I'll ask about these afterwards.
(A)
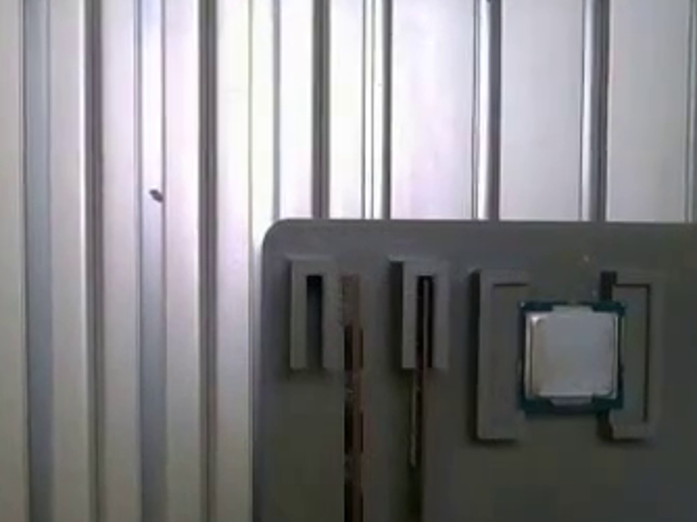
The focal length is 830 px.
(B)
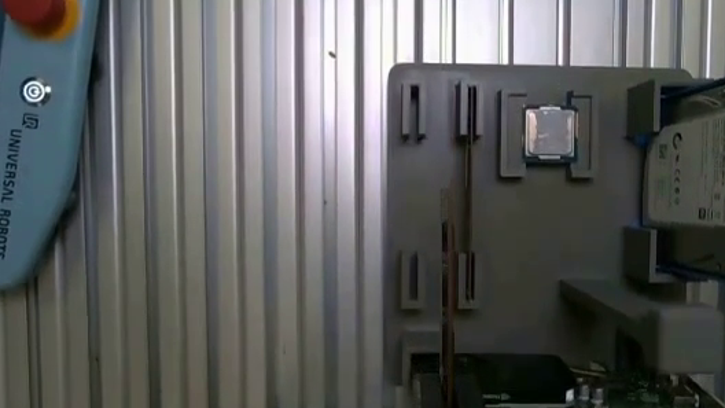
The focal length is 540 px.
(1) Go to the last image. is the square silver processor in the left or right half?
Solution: right
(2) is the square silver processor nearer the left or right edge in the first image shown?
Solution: right
